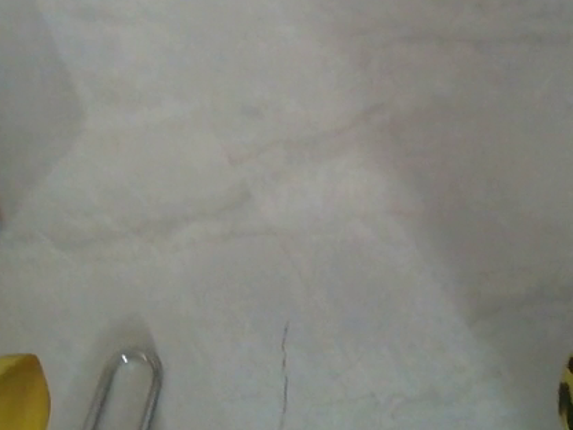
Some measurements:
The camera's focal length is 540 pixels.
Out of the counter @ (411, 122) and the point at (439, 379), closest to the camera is the point at (439, 379).
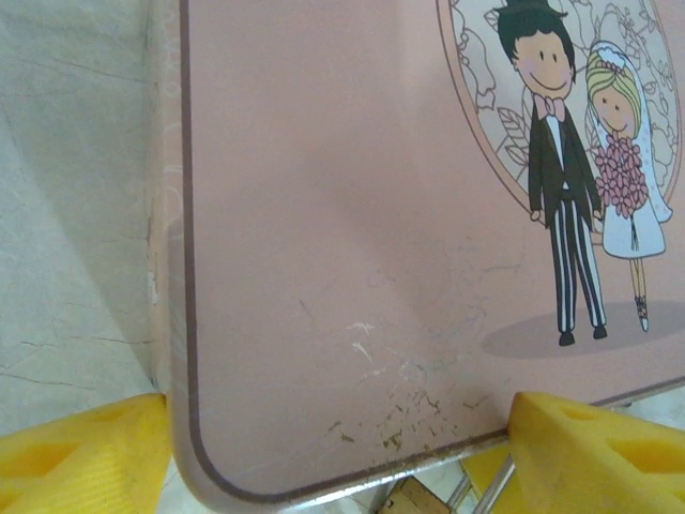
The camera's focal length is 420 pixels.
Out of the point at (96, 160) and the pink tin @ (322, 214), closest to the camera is the pink tin @ (322, 214).
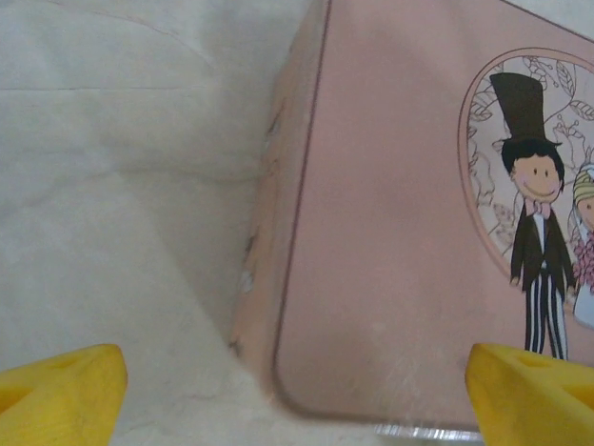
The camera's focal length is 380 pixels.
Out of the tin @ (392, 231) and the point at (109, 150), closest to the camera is the tin @ (392, 231).
